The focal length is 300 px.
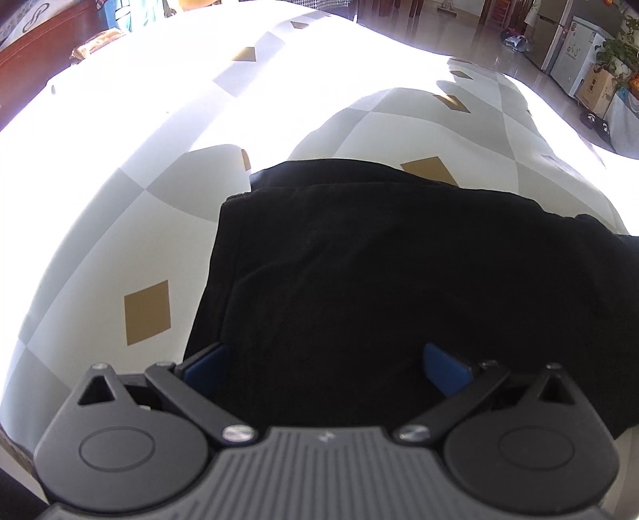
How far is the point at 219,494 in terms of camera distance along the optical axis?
41 mm

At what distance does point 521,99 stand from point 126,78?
694 millimetres

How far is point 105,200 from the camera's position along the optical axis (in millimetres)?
224

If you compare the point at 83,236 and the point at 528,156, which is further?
the point at 528,156

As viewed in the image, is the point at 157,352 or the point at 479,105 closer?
the point at 157,352

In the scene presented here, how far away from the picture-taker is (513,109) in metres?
0.39

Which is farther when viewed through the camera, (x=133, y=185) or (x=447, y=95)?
(x=447, y=95)

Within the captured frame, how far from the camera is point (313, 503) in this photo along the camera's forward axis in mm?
41

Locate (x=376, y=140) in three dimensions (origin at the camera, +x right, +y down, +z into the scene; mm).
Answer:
(46, -125, 252)

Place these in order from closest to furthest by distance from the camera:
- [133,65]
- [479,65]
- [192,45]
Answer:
[133,65]
[192,45]
[479,65]

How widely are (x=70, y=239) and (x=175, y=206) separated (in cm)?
11.1

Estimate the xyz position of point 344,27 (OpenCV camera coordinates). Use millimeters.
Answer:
(41, -578, 517)

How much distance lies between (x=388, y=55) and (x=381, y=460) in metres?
0.66

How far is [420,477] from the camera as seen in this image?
4.6 centimetres

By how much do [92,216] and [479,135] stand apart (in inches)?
16.44

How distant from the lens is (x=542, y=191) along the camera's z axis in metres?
0.24

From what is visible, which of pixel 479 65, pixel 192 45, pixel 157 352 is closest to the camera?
pixel 157 352

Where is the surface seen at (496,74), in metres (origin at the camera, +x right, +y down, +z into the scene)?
(0.400, -0.475, 0.497)

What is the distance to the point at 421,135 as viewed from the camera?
26.1 centimetres

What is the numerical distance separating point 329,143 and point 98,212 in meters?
0.23

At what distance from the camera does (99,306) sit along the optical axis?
196mm

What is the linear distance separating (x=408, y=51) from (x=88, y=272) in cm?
71.9

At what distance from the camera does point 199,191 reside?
0.26m
